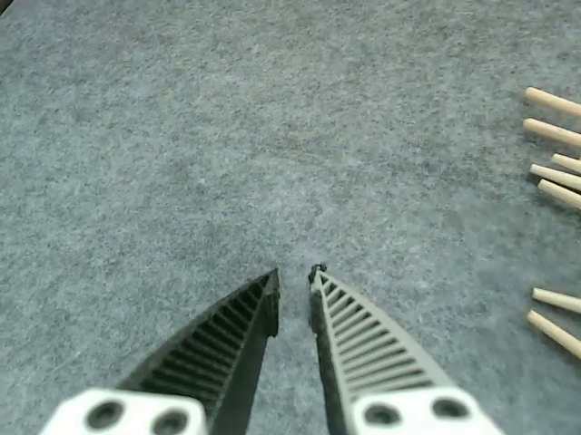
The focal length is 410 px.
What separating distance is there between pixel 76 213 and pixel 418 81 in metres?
0.222

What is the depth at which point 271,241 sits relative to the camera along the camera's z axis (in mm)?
215

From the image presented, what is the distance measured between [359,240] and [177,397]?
0.447 ft

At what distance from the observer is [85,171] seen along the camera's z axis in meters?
0.271

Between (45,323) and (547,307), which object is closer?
(547,307)

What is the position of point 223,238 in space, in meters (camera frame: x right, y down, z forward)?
(-0.036, 0.012, 0.222)

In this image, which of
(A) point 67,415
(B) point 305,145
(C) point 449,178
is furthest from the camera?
(B) point 305,145

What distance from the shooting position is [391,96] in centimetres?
24.0

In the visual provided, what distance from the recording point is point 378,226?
0.669 ft

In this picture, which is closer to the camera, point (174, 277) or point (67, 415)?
point (67, 415)

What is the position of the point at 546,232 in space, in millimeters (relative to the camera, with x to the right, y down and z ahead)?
(114, 7, 183)

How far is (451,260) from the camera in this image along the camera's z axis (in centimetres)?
18.8

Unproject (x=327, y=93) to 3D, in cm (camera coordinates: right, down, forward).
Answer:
(2.3, -7.5, 25.3)

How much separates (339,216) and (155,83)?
0.177 m

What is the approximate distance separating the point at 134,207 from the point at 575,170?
0.765 ft

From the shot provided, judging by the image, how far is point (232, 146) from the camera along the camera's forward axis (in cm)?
25.1

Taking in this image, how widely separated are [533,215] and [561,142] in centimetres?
4.4

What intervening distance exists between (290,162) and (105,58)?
0.640 ft

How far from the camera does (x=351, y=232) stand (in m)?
0.206

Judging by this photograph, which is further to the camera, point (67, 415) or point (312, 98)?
point (312, 98)

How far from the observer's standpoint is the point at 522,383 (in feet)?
0.522

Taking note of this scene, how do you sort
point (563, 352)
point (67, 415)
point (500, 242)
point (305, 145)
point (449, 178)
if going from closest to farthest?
point (67, 415), point (563, 352), point (500, 242), point (449, 178), point (305, 145)

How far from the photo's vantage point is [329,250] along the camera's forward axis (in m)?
0.204
